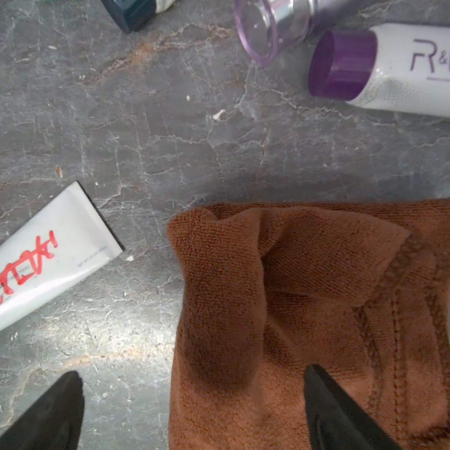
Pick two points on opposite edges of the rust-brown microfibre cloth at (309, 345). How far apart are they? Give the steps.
True size ≈ 13.5 cm
Edges: (176, 346), (449, 345)
Apparent size = sqrt((449 - 176)^2 + (346 - 345)^2) = 273 px
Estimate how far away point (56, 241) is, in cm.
17.3
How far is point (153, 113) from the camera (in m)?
0.163
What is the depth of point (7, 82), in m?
0.169
